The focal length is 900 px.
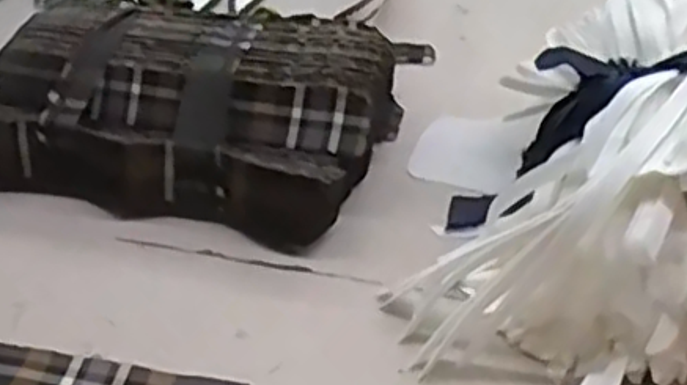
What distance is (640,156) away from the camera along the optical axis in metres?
0.457

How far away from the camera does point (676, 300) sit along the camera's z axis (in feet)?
1.465

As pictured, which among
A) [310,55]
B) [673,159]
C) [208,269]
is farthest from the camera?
[310,55]

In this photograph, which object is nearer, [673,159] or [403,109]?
[673,159]

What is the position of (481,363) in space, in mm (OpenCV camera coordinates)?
(73, 91, 491)

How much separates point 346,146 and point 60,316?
202mm

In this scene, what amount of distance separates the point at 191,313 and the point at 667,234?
0.836ft

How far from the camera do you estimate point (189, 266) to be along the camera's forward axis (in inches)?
21.49

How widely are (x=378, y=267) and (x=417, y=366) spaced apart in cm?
8.2

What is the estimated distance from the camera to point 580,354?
1.598ft

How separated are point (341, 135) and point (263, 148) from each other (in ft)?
0.168

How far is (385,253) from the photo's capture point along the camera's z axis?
55.8 centimetres

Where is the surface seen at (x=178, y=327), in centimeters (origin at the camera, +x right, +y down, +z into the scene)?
(-9.4, 7.7, 50.5)

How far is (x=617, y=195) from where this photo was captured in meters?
0.453

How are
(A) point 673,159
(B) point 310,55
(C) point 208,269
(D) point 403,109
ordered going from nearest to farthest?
(A) point 673,159, (C) point 208,269, (B) point 310,55, (D) point 403,109

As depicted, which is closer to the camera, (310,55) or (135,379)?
(135,379)

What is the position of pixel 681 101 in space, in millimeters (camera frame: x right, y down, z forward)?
(168, -46, 474)

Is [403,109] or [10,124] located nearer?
[10,124]

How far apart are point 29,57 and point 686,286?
0.436m

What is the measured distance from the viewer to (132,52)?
614mm

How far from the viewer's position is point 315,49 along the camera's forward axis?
0.611 m

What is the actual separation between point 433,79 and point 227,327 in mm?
301

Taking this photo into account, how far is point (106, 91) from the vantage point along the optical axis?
0.604 m
